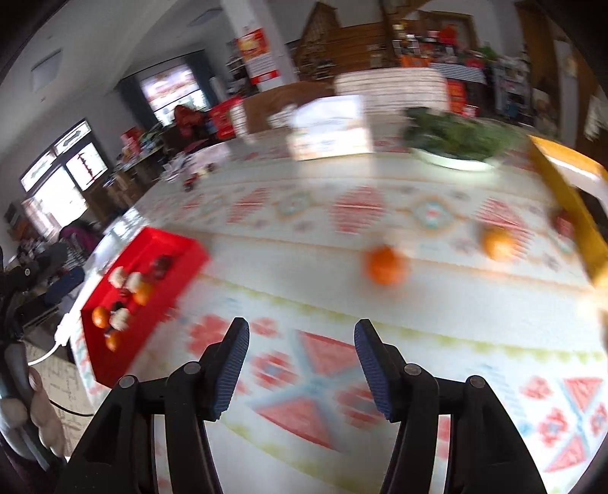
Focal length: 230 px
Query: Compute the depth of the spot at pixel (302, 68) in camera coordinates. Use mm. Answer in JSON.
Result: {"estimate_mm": 2350}
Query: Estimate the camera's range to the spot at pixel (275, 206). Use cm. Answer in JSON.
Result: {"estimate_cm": 33.6}
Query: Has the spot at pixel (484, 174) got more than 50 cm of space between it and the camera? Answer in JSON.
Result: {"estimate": false}
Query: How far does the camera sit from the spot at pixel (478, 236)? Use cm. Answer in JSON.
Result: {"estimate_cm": 18.9}
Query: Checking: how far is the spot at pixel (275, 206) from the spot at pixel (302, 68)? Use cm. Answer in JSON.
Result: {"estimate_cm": 324.2}
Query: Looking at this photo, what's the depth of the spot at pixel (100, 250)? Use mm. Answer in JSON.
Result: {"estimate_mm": 569}
